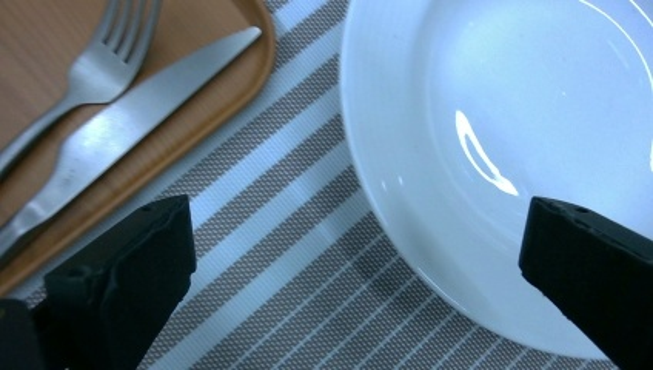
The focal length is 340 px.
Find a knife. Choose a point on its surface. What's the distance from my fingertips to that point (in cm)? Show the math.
Where the fingertips would meet: at (352, 204), depth ~ 11.2 cm
Knife: at (111, 133), depth ~ 14.0 cm
Ahead = object depth - fingertip depth = 14.0 - 11.2 = 2.8 cm
Right of the fingertips ~ -9.9 cm
Down from the fingertips ~ -2.8 cm
Distance = sqrt(ahead**2 + right**2 + down**2) = sqrt(2.8**2 + (-9.9)**2 + (-2.8)**2) = 10.7 cm
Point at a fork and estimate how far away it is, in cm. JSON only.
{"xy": [107, 65], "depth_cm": 14.3}
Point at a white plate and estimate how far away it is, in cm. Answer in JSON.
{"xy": [498, 88], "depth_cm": 15.8}
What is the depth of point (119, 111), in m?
0.141
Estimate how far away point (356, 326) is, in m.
0.152
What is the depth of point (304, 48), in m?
0.159
